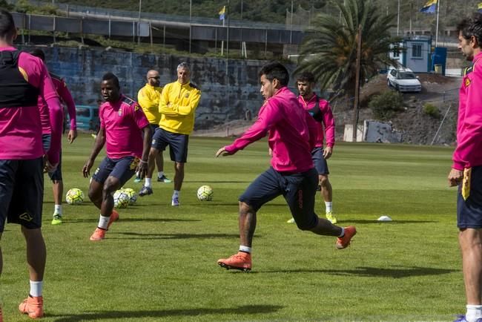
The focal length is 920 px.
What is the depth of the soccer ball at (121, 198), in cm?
1634.4
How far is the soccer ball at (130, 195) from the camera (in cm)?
1682.8
